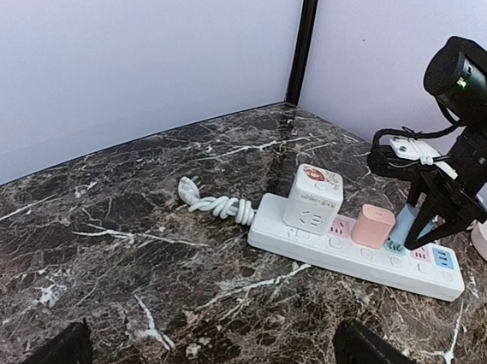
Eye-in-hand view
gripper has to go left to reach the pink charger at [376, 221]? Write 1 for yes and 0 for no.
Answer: 0
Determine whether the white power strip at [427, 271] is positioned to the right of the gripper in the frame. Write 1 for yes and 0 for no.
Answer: 1
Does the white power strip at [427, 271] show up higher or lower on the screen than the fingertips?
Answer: Higher.
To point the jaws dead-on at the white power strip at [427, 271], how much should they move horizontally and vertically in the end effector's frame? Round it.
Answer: 27 centimeters right / 12 centimeters down.
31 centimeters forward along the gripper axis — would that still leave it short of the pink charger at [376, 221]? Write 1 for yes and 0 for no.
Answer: 0
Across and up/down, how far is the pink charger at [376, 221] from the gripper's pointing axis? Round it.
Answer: 18 centimeters right / 7 centimeters down.
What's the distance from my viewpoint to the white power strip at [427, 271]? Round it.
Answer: Roughly 28 centimeters.
